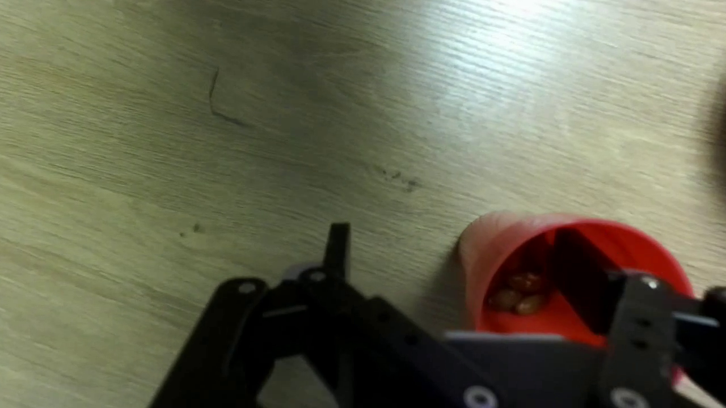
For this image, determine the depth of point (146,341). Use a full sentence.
The photo places point (146,341) at a depth of 267 mm.

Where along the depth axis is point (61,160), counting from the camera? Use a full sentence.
The photo places point (61,160) at a depth of 260 mm.

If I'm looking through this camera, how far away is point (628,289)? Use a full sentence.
Relative to the camera, point (628,289) sits at a depth of 113 mm.

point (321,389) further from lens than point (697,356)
yes

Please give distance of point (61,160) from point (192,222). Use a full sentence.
Point (61,160) and point (192,222) are 91 mm apart.

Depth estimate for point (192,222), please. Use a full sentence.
In camera coordinates, point (192,222) has a depth of 258 mm.

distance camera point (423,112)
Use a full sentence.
The photo places point (423,112) at a depth of 244 mm.

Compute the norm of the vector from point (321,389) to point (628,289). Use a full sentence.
The distance of point (321,389) from point (628,289) is about 201 mm.

